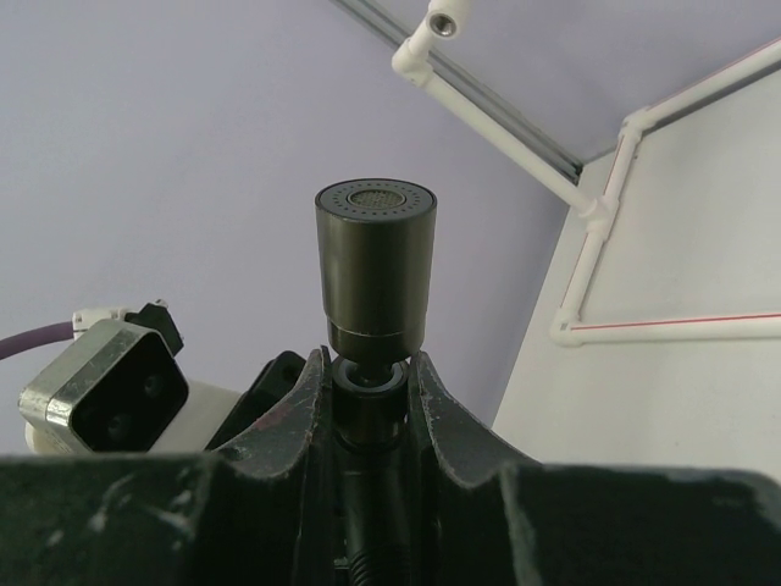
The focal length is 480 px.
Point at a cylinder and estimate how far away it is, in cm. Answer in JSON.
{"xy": [375, 222], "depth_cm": 9.9}
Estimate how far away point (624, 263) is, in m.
0.649
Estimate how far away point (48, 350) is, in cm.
58.0
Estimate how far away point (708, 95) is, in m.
0.659
